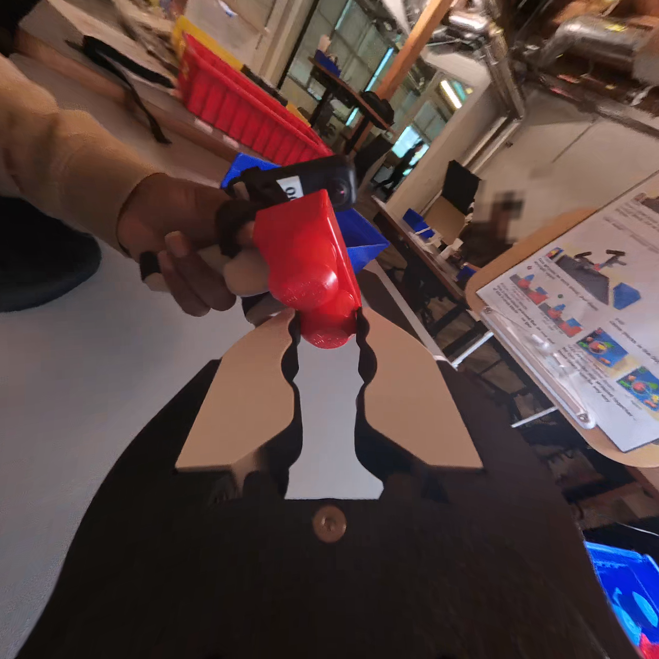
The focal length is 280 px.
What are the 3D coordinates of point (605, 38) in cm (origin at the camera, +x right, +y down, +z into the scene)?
(248.7, -262.3, 249.0)

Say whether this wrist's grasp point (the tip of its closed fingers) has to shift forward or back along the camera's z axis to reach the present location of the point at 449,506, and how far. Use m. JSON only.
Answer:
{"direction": "back", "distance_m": 0.090}

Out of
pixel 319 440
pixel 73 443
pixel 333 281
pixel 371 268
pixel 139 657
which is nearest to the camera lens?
pixel 139 657

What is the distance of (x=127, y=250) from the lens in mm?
205

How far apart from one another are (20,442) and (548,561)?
0.807 ft

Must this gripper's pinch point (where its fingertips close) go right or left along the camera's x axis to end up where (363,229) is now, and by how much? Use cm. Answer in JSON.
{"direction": "right", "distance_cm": 7.8}

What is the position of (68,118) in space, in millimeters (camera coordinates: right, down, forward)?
(-175, -141, 185)

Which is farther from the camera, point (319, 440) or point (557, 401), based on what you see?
point (557, 401)

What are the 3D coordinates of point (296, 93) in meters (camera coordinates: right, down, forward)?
(-0.548, -3.902, 4.571)

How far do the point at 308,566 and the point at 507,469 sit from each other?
0.05 m

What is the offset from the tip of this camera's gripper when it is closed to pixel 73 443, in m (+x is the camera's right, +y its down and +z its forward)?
(-0.160, 0.080, 0.029)

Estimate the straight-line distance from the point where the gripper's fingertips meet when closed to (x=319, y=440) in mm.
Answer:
187

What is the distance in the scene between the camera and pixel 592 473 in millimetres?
1521

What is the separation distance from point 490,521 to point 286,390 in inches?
2.20

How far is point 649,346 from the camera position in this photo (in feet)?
1.18

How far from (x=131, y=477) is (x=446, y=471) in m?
0.07

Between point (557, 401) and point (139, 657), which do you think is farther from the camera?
point (557, 401)

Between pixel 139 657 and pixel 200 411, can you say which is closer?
pixel 139 657

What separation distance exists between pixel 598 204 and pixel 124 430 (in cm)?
519.7

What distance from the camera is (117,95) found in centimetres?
50.2

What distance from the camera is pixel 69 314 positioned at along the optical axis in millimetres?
221

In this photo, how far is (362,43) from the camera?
16.014 feet

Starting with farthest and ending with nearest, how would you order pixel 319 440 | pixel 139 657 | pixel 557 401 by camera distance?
pixel 557 401 → pixel 319 440 → pixel 139 657

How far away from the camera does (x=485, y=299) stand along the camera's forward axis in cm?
47.3

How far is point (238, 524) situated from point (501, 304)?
514 mm

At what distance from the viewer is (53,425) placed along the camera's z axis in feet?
0.57

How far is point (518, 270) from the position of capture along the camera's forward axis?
460 millimetres
